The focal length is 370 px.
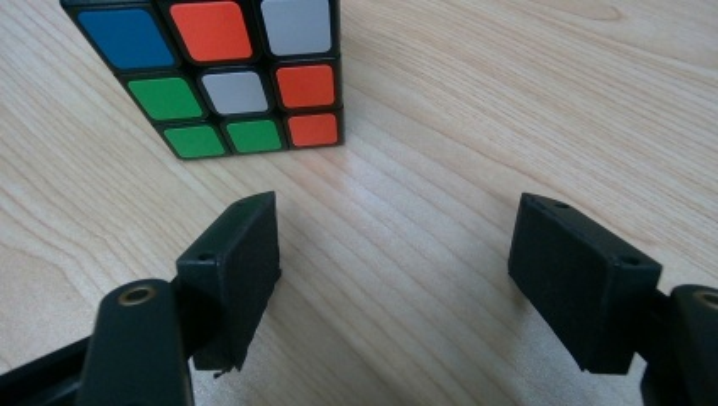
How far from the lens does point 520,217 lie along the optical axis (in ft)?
0.282

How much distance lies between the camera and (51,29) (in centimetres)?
15.3

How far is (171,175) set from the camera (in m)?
0.119

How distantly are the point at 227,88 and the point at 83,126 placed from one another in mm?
72

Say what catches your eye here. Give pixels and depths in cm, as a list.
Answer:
- hard puzzle cube [224,71]: 9.0 cm

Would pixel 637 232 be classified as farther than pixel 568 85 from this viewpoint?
No

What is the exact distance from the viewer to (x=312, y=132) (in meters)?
0.114

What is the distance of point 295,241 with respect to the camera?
0.109 m

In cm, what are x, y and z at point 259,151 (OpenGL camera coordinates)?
(-3.2, 1.7, -12.1)

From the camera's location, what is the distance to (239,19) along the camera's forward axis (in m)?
0.079

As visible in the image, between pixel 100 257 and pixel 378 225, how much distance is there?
0.082 metres

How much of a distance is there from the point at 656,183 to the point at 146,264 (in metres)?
0.159

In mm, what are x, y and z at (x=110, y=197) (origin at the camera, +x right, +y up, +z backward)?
(-78, 2, -116)

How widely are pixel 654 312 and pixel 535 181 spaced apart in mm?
63

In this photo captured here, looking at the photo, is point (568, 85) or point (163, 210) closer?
point (163, 210)

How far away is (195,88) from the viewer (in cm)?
9.4

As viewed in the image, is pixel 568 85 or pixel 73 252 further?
pixel 568 85

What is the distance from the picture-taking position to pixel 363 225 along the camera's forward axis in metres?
0.111
